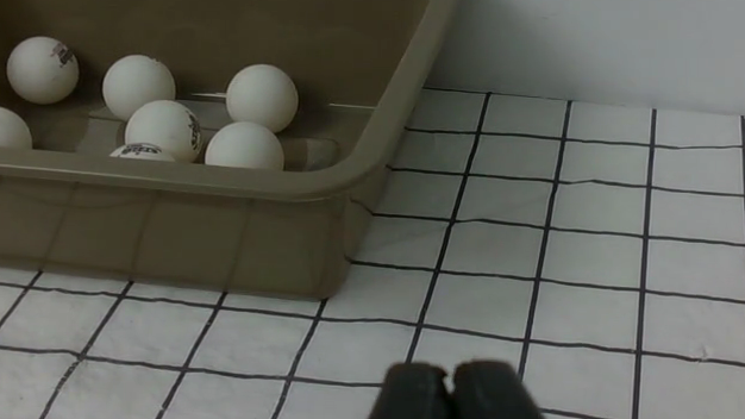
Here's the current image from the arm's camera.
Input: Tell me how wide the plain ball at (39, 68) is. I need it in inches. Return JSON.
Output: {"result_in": 1.5}
